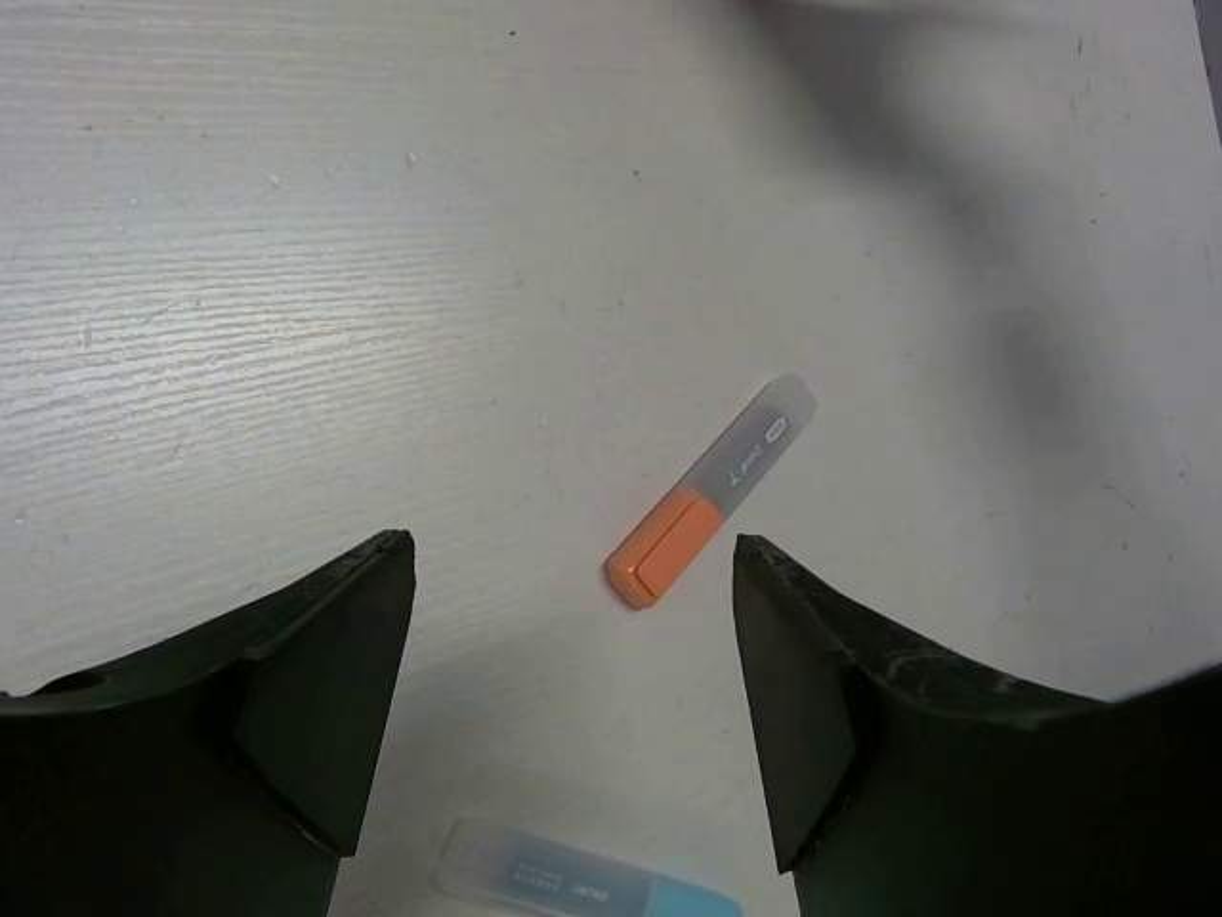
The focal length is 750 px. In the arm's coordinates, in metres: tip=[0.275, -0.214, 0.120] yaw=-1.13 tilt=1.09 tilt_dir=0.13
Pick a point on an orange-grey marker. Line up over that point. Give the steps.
Orange-grey marker: pixel (707, 497)
Spot straight below the gripper: (413, 551)
Offset right in the image: about 0.107 m
Offset up in the image: about 0.021 m
Image right, in the arm's axes = (cos(yaw), sin(yaw)) = (cos(-1.13), sin(-1.13)) = (0.427, -0.904)
Image up, in the arm's axes = (-sin(yaw), cos(yaw)) = (0.904, 0.427)
Move = offset right * image right + offset up * image up = 0.107 * (0.427, -0.904) + 0.021 * (0.904, 0.427) = (0.065, -0.088) m
Target = tip + move = (0.275, -0.214) + (0.065, -0.088) = (0.340, -0.302) m
Length of the move = sqrt(0.065^2 + (-0.088)^2) = 0.109 m
Lined up to begin with (within 0.02 m)? 0.109 >= 0.02, so no
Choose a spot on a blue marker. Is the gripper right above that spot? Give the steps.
Blue marker: pixel (592, 885)
Spot straight below the gripper: (413, 551)
Offset right in the image: about 0.061 m
Offset up in the image: about -0.112 m
Image right, in the arm's axes = (cos(yaw), sin(yaw)) = (cos(-1.13), sin(-1.13)) = (0.427, -0.904)
Image up, in the arm's axes = (-sin(yaw), cos(yaw)) = (0.904, 0.427)
Move = offset right * image right + offset up * image up = 0.061 * (0.427, -0.904) + (-0.112) * (0.904, 0.427) = (-0.075, -0.103) m
Target = tip + move = (0.275, -0.214) + (-0.075, -0.103) = (0.200, -0.317) m
Length of the move = sqrt((-0.075)^2 + (-0.103)^2) = 0.127 m
Lined up (within 0.02 m)? 0.127 >= 0.02, so no
